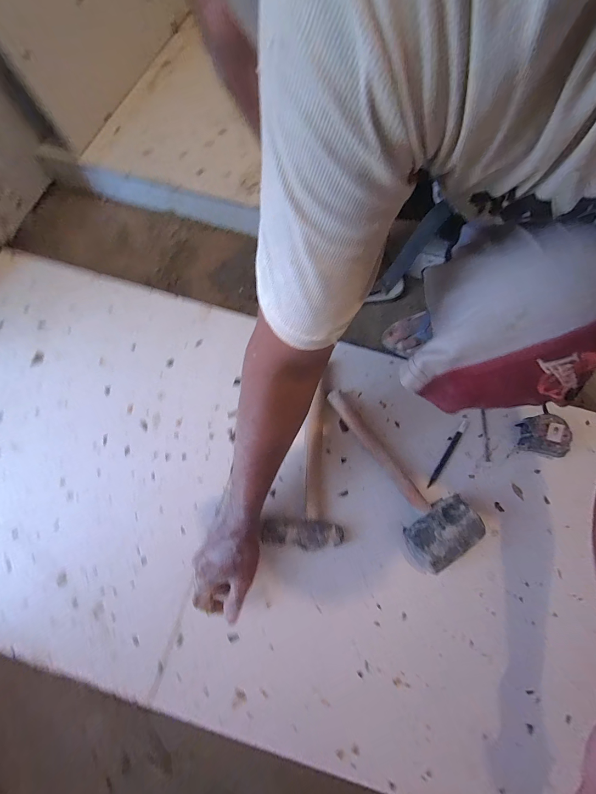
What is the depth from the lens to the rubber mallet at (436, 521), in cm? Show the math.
Edge pixels: (326, 396), (475, 545)
Real size across the view ~ 33.3 cm
Apparent size = sqrt((475 - 326)**2 + (545 - 396)**2) = 211 px
Focal length ~ 320 px
Distance = focal length * real size / apparent size = 320 * 33.3 / 211 = 50.5 cm
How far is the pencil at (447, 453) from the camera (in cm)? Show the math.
Edge pixels: (466, 418), (428, 488)
Real size across the view ~ 13.7 cm
Apparent size = sqrt((466 - 428)**2 + (488 - 418)**2) = 80 px
Distance = focal length * real size / apparent size = 320 * 13.7 / 80 = 54.8 cm
